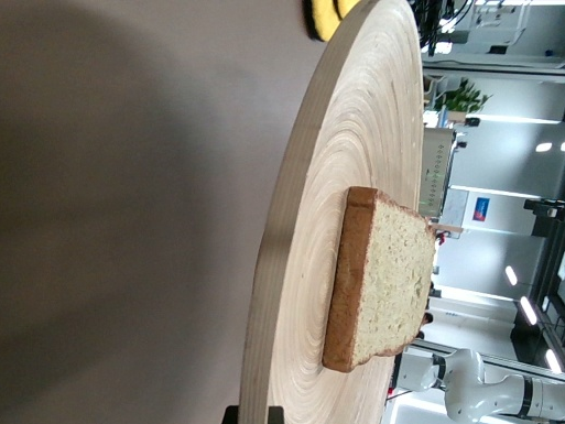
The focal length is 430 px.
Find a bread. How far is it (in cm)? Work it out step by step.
Location: (386, 247)
Edges: (370, 358), (394, 202)
Apparent size = √((394 - 370)² + (358 - 202)²) = 158 px
Actual size ≈ 10.1 cm
Depth = focal length × actual size / apparent size = 430 × 10.1 / 158 = 27.5 cm
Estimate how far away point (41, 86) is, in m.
0.18
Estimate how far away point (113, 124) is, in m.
0.22
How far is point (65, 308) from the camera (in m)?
0.21
